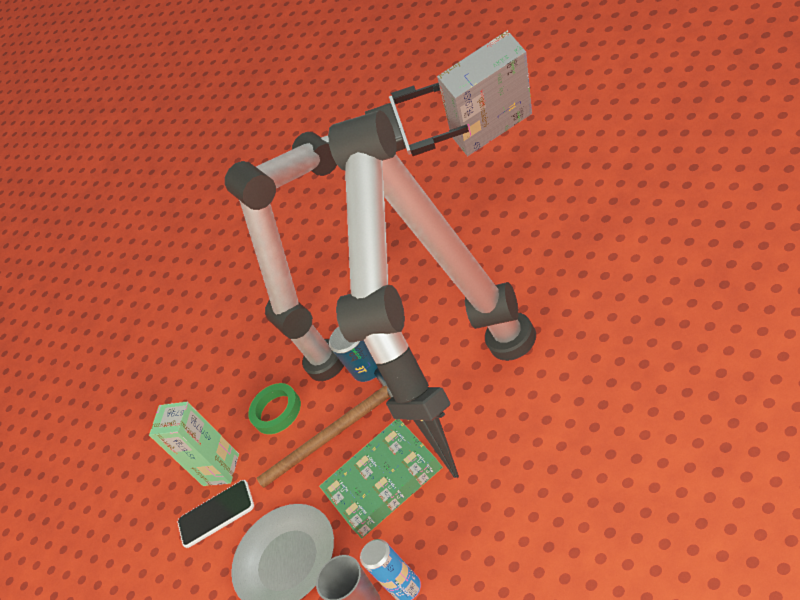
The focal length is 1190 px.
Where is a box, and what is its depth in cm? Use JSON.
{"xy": [487, 92], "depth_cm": 226.8}
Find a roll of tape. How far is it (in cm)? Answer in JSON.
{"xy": [280, 420], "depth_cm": 236.9}
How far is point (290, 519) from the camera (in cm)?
221.6
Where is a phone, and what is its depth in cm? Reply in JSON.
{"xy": [215, 513], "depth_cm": 231.1}
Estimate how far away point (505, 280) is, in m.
2.377
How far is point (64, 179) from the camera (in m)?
3.354
